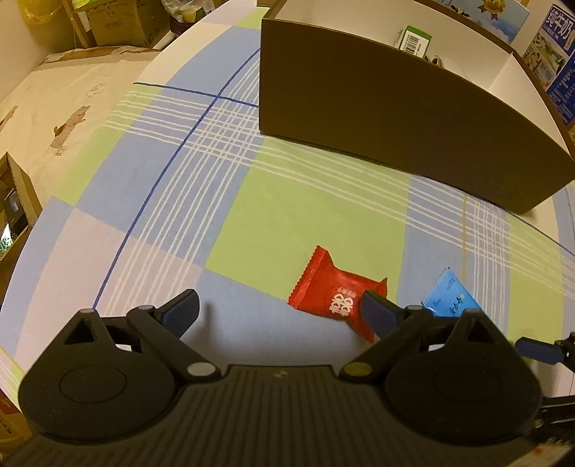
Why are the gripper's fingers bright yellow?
The gripper's fingers are not yellow; they are black.

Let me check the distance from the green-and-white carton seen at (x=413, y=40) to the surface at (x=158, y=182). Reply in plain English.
Roughly 29.1cm.

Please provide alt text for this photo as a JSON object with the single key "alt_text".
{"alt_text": "A black gripper above a pastel striped tablecloth, with small coloured pieces and an open box nearby."}

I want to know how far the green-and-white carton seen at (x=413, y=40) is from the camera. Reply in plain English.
I'd say 20.2cm.

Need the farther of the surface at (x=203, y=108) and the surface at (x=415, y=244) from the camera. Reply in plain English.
I'd go with the surface at (x=203, y=108).

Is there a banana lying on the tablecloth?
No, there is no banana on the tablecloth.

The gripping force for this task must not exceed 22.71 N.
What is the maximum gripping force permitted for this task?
22.71 N

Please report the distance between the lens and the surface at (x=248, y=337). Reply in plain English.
It's about 17.3cm away.

